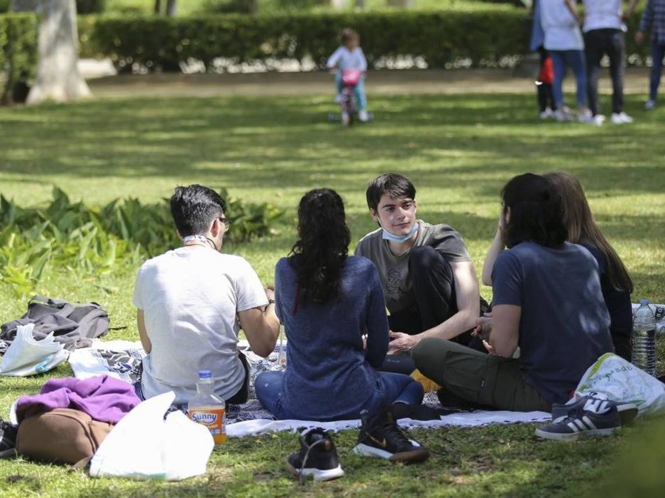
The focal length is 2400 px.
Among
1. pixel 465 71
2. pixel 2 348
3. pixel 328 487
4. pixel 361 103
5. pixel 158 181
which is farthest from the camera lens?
pixel 465 71

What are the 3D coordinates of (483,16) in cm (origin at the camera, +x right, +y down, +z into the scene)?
(281, -433, 4461)

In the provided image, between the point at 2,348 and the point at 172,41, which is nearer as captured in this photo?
the point at 2,348

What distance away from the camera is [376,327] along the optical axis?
9717 millimetres

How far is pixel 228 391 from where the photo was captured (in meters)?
10.4

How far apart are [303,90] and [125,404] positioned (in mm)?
34429

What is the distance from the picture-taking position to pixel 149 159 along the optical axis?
29123 millimetres

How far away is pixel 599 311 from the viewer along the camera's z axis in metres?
9.85

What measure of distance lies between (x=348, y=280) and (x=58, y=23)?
3267 cm

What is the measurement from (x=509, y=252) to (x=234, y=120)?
26.8 metres

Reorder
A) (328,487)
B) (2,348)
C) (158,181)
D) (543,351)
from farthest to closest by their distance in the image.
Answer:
(158,181) > (2,348) > (543,351) > (328,487)

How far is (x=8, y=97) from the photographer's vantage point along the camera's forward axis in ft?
137

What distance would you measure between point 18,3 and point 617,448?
35.9 meters

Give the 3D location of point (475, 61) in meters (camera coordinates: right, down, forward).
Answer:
(2.72, -3.58, 45.68)

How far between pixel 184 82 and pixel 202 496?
3945 centimetres

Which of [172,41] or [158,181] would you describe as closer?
[158,181]

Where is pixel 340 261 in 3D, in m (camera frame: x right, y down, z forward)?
(0.03, 0.05, 9.56)

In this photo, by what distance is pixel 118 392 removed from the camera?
9.62 metres

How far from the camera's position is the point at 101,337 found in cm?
1351

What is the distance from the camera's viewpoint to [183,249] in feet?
33.3

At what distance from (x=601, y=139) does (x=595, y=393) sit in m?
19.7

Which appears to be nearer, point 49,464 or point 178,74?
point 49,464

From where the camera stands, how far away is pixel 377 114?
36.0m
